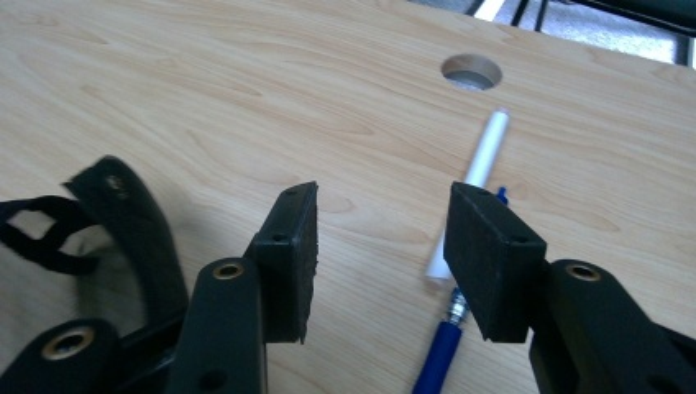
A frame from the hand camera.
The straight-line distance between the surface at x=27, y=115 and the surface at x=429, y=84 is 319 millimetres.
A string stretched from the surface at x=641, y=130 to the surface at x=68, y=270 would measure 377 millimetres.
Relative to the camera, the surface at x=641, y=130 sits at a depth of 254 millimetres.
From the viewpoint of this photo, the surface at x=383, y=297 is 188 millimetres away.
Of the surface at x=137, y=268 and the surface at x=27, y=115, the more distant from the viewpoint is the surface at x=27, y=115.
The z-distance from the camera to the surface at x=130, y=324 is 183 millimetres.
